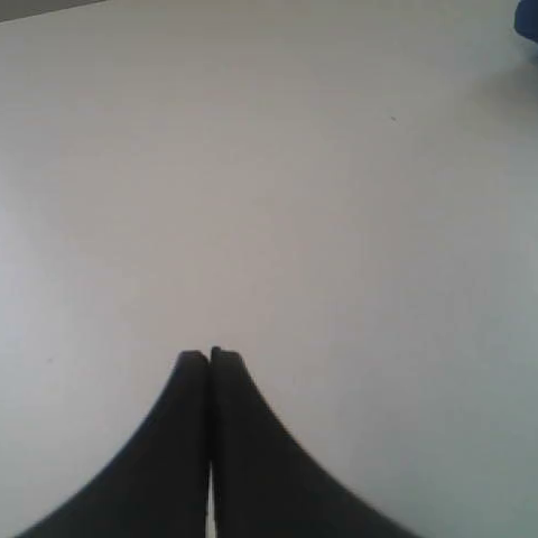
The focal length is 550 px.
(1) how far ahead of the gripper tips is the blue towel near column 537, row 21 along its axis
Solution: 31.1 cm ahead.
(2) The blue towel is the target. How far do I shift sideways and vertically to align?
Solution: 22.9 cm right and 8.1 cm up to line up with the blue towel.
